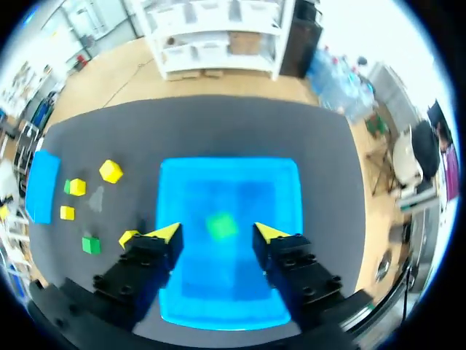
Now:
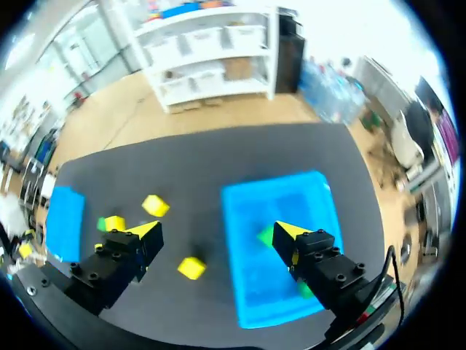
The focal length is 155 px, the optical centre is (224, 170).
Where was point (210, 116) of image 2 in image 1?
[208, 87]
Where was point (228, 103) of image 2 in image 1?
[229, 77]
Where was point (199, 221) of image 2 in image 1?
[147, 193]
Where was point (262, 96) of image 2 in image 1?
[266, 75]
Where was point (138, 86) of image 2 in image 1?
[141, 51]
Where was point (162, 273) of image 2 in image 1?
[109, 242]
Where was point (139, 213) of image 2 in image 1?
[97, 178]
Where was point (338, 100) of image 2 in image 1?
[346, 95]
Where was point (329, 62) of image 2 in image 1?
[344, 56]
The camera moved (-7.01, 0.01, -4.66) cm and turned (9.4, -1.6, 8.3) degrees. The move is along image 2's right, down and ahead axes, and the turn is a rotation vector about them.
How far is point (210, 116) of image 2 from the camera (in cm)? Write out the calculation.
In image 1: (208, 87)
Lens distortion: too large to triangulate
Depth by eye ≈ 142.7 cm
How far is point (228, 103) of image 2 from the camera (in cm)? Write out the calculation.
In image 1: (229, 77)
Lens distortion: too large to triangulate
Depth by eye ≈ 148.0 cm
